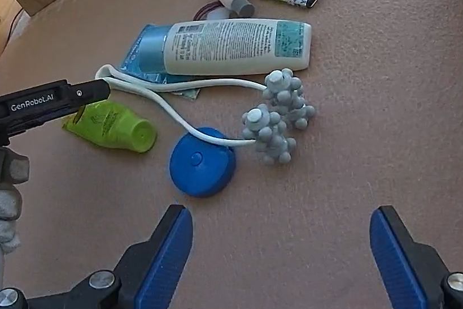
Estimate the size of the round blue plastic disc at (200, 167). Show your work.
Physical size ~ 3.8 cm
Edges: (191, 196), (209, 143)
Size in the image = sqrt((209 - 191)**2 + (196 - 143)**2) = 56 px
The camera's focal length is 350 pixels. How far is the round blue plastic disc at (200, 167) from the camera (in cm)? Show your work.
Depth = focal length * physical size / size in the image = 350 * 3.8 / 56 = 23.8 cm
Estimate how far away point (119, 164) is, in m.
0.28
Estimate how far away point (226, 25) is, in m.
0.26
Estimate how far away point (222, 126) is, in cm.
25.5
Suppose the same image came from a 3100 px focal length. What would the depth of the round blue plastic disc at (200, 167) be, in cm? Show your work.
Depth = focal length * physical size / size in the image = 3100 * 3.8 / 56 = 210.4 cm
